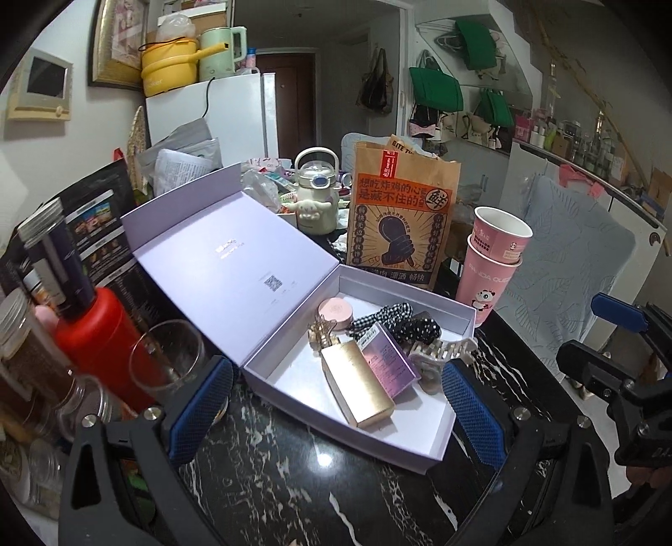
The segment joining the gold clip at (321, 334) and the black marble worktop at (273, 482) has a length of 195 mm.
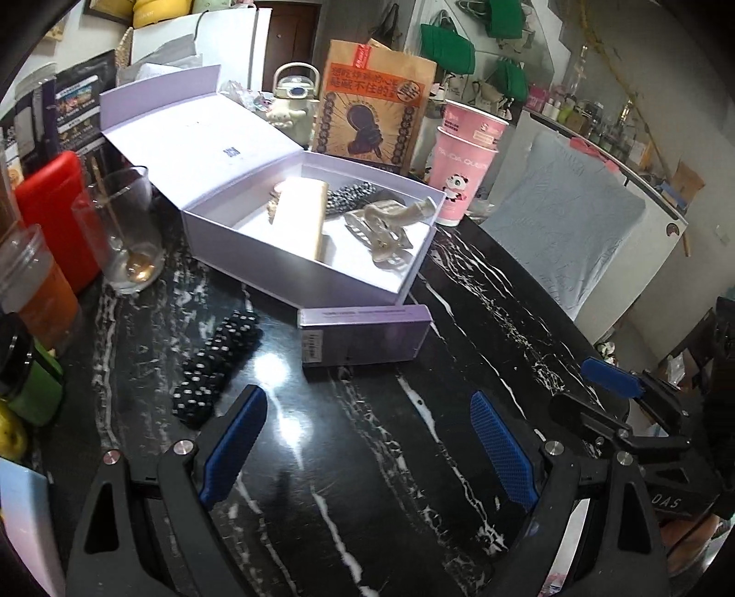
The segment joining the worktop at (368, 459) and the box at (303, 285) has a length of 141 mm.
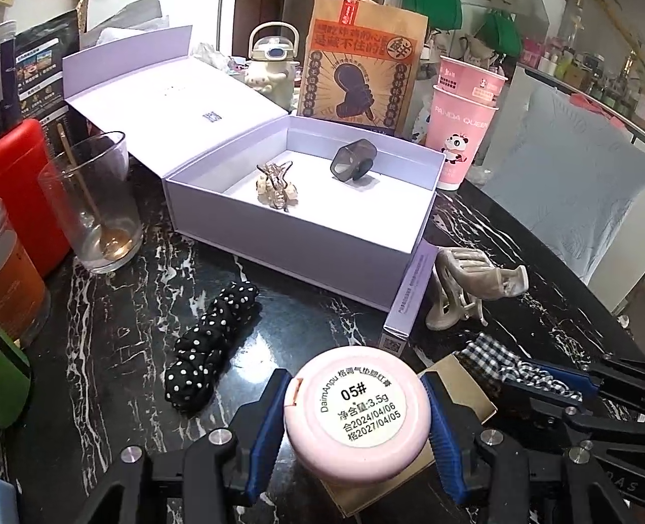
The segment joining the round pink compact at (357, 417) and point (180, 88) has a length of 423 mm.
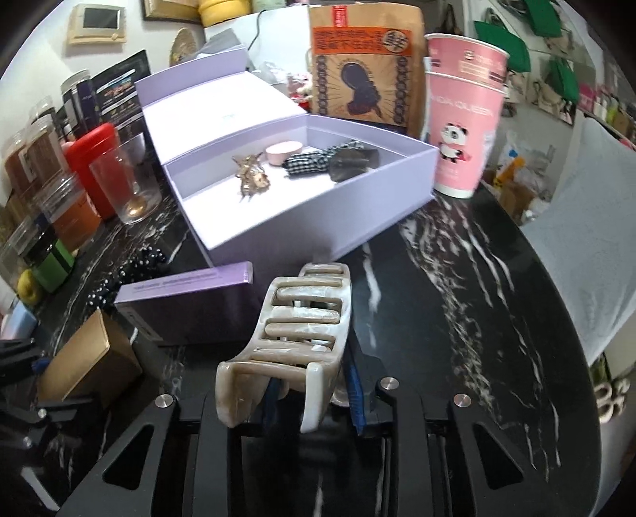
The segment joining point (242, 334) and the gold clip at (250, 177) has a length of 186 mm.
